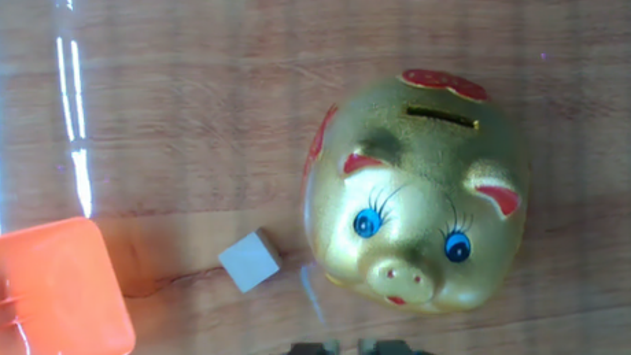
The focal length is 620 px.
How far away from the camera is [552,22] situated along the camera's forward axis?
0.426 meters

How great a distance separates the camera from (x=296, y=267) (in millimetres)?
436

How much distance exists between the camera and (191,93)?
1.429ft

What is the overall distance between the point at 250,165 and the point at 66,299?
0.148m

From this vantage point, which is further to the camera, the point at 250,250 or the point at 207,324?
the point at 207,324

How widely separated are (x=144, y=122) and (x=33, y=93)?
0.250 ft

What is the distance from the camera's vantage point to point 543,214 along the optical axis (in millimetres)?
429

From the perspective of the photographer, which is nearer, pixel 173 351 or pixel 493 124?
pixel 493 124

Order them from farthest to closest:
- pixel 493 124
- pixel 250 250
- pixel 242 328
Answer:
pixel 242 328 > pixel 250 250 > pixel 493 124

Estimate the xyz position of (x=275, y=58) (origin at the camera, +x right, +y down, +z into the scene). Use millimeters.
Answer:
(-28, -83, 433)

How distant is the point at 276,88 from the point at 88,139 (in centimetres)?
13.3

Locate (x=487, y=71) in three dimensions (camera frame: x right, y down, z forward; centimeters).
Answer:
(12.1, -7.4, 42.8)

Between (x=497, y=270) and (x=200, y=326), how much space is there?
8.76 inches

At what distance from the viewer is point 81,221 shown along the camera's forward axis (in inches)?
15.68

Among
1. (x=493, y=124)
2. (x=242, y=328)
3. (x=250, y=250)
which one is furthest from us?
(x=242, y=328)

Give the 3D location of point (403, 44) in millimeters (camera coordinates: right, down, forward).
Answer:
(62, -93, 430)

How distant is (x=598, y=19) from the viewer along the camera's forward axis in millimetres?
425

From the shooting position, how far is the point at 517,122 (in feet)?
1.404

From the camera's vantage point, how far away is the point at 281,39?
0.433 metres

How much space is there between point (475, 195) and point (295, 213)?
171 mm

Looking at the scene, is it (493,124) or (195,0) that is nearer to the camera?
(493,124)

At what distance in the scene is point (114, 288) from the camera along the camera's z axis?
398mm

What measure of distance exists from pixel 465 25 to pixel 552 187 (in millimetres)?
129
